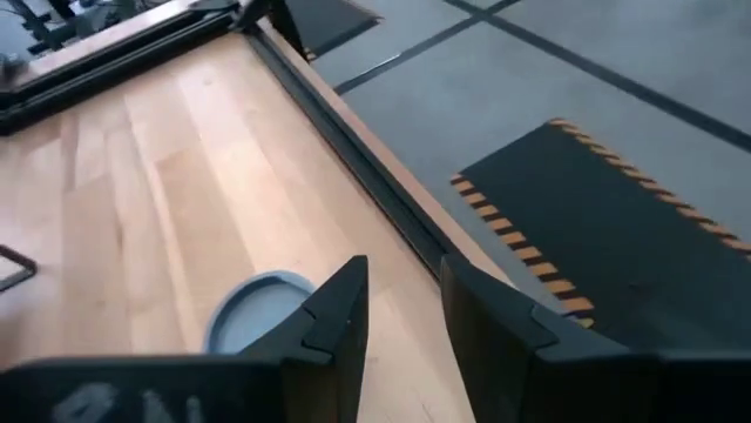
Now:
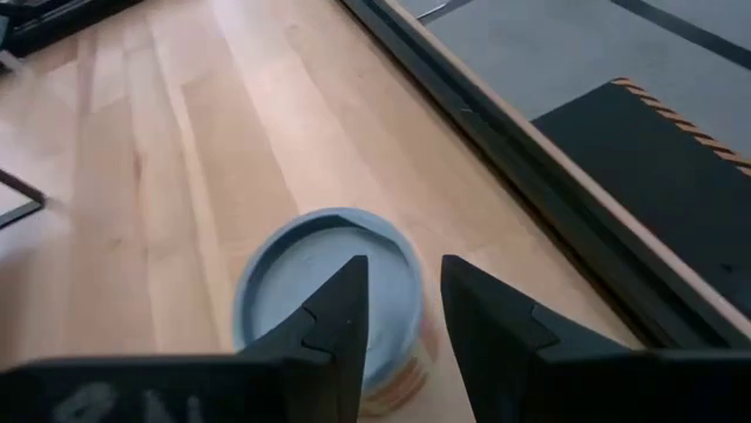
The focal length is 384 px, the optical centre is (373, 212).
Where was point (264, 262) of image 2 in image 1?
[224, 312]
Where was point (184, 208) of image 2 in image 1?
[161, 269]
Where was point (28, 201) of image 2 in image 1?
[21, 269]
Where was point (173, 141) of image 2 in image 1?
[149, 212]
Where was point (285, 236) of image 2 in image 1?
[239, 293]
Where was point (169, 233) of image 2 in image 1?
[148, 291]
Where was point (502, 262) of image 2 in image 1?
[403, 301]
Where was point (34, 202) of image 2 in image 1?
[27, 269]
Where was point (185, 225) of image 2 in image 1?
[162, 283]
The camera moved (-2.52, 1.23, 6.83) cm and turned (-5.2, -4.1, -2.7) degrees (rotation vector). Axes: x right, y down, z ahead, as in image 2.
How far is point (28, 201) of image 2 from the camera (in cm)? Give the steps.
Same point in image 1: (21, 269)
Lens distortion: small
Corrected for the turn = (21, 269) rotated by (5.2, 4.1, 2.7) degrees = (69, 217)
Disparity in x = 69 - 28 = 41 px
Pixels from centre = 69 - 373 = -304 px
Depth = (focal length * move right - pixels from centre * move ahead) / disparity = (384 * (-2.52) - (-304) * 6.83) / 41 = (-967.68 - (-2076.32)) / 41 = 1108.64 / 41 = 27.0 cm
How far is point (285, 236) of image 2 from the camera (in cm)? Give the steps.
Same point in image 1: (239, 293)
Lens distortion: small
Corrected for the turn = (239, 293) rotated by (5.2, 4.1, 2.7) degrees = (268, 250)
Disparity in x = 268 - 285 = -17 px
Pixels from centre = 268 - 373 = -105 px
Depth = (focal length * move right - pixels from centre * move ahead) / disparity = (384 * (-2.52) - (-105) * 6.83) / (-17) = (-967.68 - (-717.15)) / (-17) = -250.53 / (-17) = 14.7 cm
